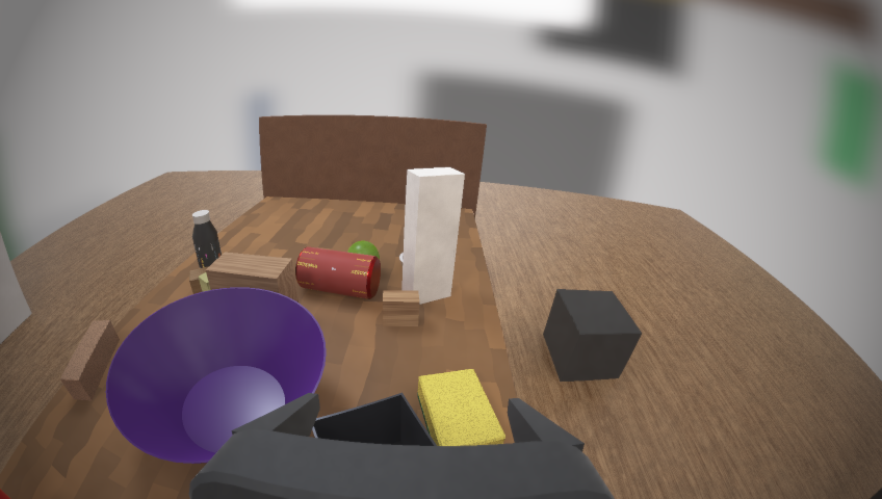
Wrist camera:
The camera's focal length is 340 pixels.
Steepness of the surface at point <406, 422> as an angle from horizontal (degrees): 90
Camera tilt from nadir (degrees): 64
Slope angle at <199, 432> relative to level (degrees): 0
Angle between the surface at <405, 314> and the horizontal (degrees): 90
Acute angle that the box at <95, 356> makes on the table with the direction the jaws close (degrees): 70
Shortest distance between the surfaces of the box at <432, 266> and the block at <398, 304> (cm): 2.0
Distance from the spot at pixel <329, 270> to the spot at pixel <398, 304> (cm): 12.0
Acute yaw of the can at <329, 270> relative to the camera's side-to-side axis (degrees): 6
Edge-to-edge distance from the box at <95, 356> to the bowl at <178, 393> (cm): 10.3
